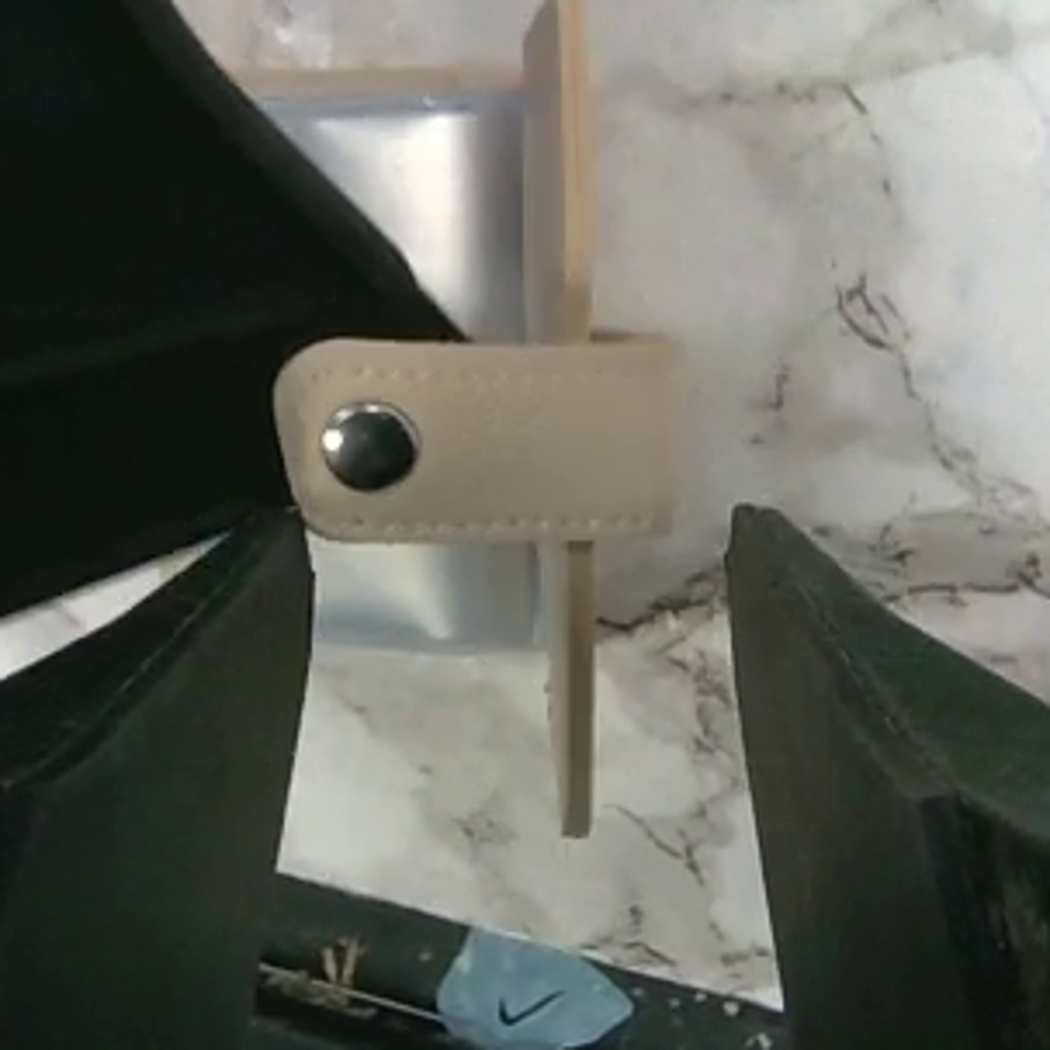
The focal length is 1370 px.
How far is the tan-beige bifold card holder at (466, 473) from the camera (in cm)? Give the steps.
Real span ≈ 4.2 cm
Opposite edges: (284, 465), (679, 389)
Span in pixels = √((679 − 284)² + (465 − 389)²) = 402 px
Depth = focal length × real span / span in pixels = 1370 × 4.2 / 402 = 14.3 cm
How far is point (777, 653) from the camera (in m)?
0.105
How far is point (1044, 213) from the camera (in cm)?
21.8
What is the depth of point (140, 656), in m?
0.101
